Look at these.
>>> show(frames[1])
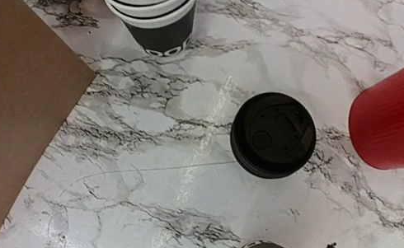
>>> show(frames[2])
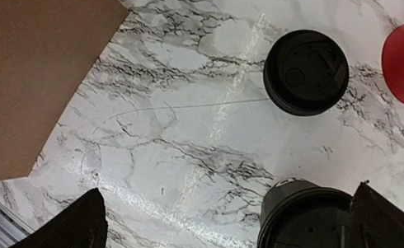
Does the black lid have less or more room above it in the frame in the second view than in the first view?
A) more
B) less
B)
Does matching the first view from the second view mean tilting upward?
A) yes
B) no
A)
